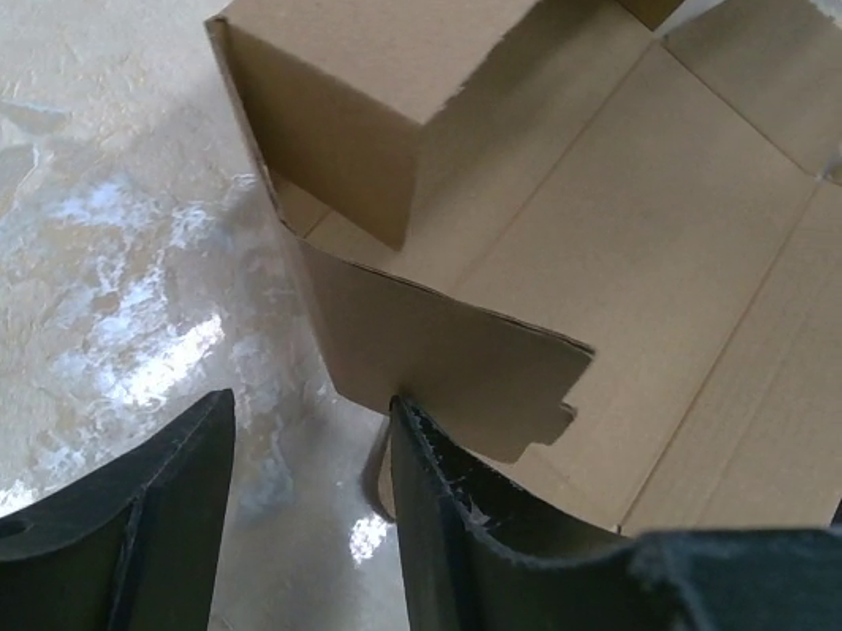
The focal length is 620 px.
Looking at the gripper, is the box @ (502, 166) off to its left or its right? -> I'm going with right.
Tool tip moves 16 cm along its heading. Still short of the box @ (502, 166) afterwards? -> No
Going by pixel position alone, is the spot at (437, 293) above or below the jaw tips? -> The spot at (437, 293) appears above the jaw tips in the image.
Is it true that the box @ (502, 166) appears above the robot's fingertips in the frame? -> Yes.
